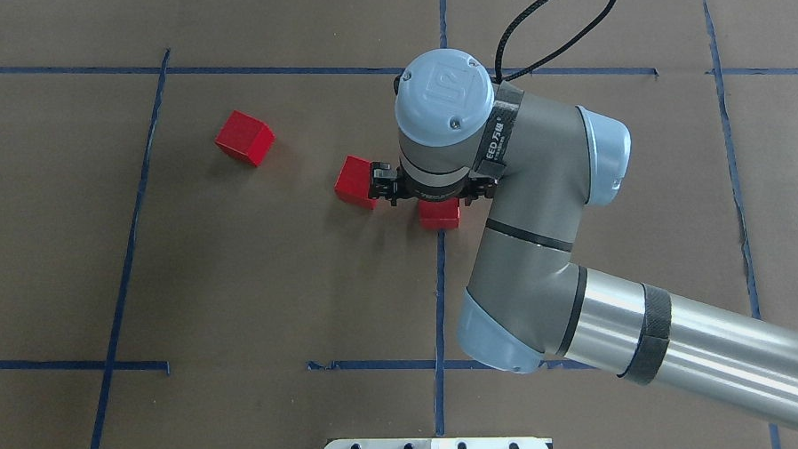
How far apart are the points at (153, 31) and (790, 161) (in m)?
0.93
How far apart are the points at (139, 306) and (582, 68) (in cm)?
66.9
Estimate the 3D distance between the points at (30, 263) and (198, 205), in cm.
21.6
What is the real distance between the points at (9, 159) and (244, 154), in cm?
33.2
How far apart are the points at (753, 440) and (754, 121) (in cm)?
41.0
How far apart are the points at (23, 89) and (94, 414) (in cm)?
46.4
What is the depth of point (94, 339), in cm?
76.2
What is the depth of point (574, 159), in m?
0.49
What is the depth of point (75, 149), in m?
0.85
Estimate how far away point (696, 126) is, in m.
0.87
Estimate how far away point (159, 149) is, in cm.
85.1
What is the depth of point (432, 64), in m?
0.48
